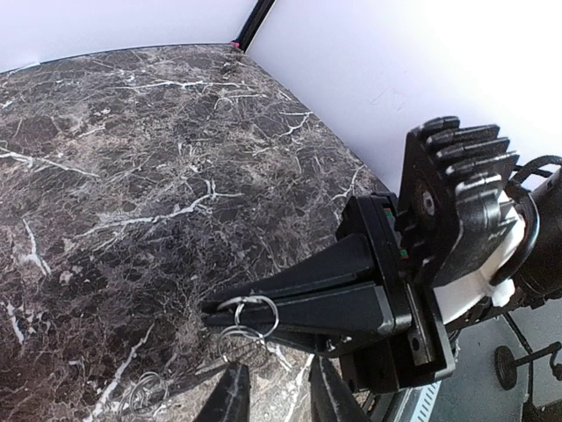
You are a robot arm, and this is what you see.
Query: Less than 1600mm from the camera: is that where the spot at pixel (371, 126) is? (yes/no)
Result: yes
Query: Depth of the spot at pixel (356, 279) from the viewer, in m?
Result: Somewhere near 0.127m.
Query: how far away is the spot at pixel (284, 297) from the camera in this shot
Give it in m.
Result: Approximately 0.125m.
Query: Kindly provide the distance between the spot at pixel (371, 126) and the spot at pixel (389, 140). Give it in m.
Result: About 0.057m, straight-line.
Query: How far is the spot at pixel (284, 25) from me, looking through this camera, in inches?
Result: That's 27.9in.
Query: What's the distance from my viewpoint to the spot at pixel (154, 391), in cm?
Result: Roughly 22.4cm from the viewpoint.
